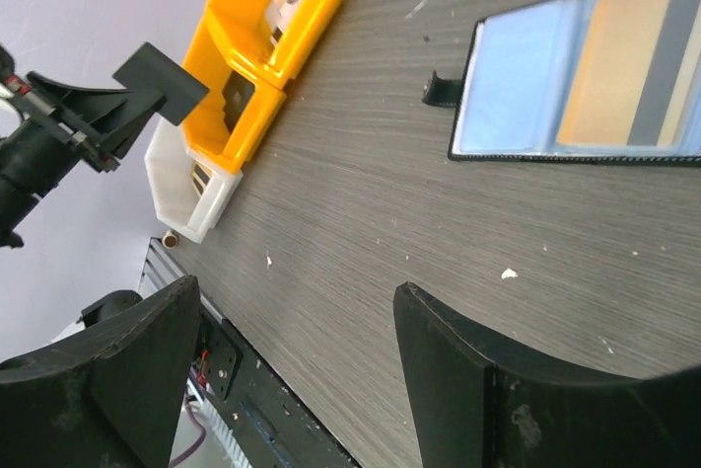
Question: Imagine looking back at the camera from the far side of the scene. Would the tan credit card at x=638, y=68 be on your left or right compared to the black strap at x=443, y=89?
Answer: left

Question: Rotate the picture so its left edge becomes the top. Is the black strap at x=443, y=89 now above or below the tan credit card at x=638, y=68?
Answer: above

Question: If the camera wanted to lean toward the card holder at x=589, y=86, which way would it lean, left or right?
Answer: right

